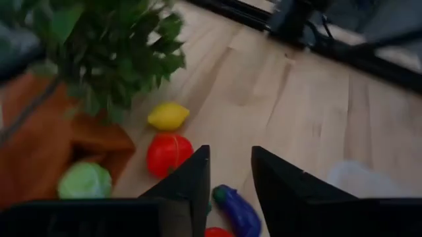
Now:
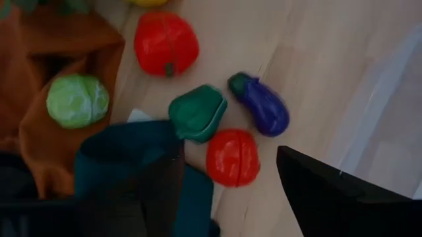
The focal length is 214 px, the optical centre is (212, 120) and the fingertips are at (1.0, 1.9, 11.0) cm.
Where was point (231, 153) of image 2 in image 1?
out of view
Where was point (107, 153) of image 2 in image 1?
out of view
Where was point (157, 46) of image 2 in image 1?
[166, 152]
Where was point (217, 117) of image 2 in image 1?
[203, 217]
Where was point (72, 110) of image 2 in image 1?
[84, 189]
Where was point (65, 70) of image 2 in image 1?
[87, 159]
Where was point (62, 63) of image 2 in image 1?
[85, 154]
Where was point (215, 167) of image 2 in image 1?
out of view
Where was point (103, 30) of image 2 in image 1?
[125, 139]
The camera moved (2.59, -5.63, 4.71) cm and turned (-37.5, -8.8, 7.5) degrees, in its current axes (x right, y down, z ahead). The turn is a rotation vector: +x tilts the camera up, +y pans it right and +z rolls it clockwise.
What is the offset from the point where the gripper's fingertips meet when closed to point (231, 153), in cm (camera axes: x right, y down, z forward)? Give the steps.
Same point in image 1: out of view, so can't triangulate
Depth ≈ 17.9 cm
Right of the camera = (x - centre x) * depth / focal length = (231 - 212) * 17.9 / 214 = 1.6 cm
Down from the camera = (y - centre y) * depth / focal length = (153 - 120) * 17.9 / 214 = 2.8 cm
From the fingertips = (right, down, depth) - fingertips = (1.6, 2.8, 17.9) - (1.0, 1.9, 11.0) = (0.6, 0.9, 6.9) cm
Between the fingers? no
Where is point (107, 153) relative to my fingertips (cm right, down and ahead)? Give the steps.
Same point in image 1: out of view, so can't triangulate
Depth ≈ 20.7 cm
Right of the camera = (x - centre x) * depth / focal length = (107 - 212) * 20.7 / 214 = -10.2 cm
Down from the camera = (y - centre y) * depth / focal length = (153 - 120) * 20.7 / 214 = 3.2 cm
From the fingertips = (right, down, depth) - fingertips = (-10.2, 3.2, 20.7) - (1.0, 1.9, 11.0) = (-11.2, 1.3, 9.7) cm
Between the fingers? no
